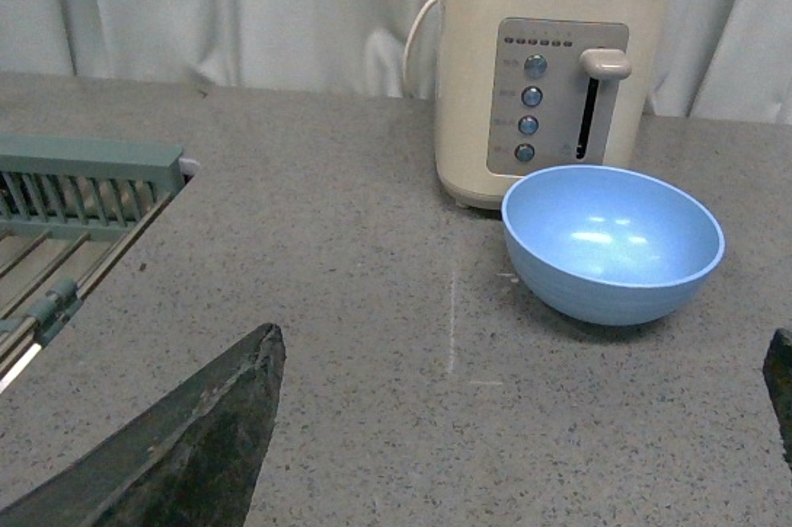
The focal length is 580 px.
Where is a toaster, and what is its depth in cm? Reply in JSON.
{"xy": [551, 12], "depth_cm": 36.9}
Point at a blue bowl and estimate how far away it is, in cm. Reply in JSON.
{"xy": [609, 243], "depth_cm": 42.1}
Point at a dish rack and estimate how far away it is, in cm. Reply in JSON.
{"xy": [79, 197], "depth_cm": 53.3}
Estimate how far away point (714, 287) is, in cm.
40.7
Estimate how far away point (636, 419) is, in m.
0.303
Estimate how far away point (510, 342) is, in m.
0.348
